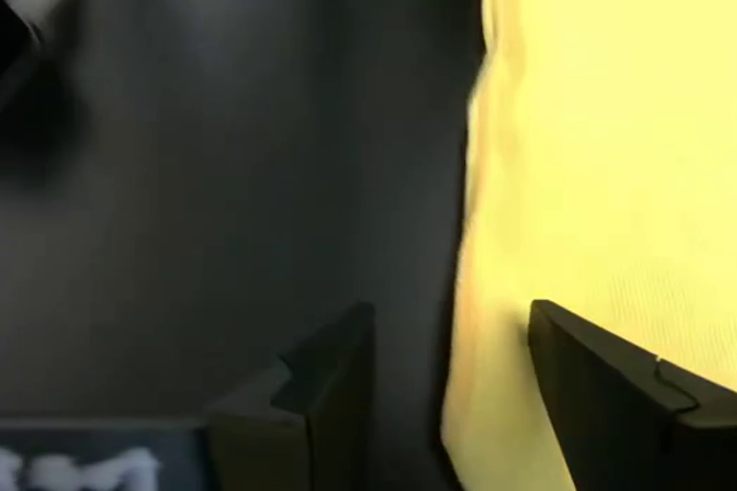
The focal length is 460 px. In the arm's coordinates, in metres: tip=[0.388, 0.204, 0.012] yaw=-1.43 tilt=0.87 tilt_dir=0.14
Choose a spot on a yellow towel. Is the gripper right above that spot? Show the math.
Yellow towel: pixel (660, 199)
Spot straight below the gripper: (446, 340)
Error right in the picture ≈ 0.069 m
Error up in the picture ≈ 0.046 m
Picture right, in the arm's axes = (cos(yaw), sin(yaw)) = (cos(-1.43), sin(-1.43)) = (0.140, -0.990)
Picture up, in the arm's axes = (-sin(yaw), cos(yaw)) = (0.990, 0.140)
Move = error right × picture right + error up × picture up = 0.069 × (0.140, -0.990) + 0.046 × (0.990, 0.140) = (0.055, -0.062) m
New position = tip + move = (0.388, 0.204) + (0.055, -0.062) = (0.443, 0.142) m
Length of the move = √(0.055² + (-0.062)²) = 0.083 m
Lined up (within 0.02 m)? 0.083 ≥ 0.02, so no
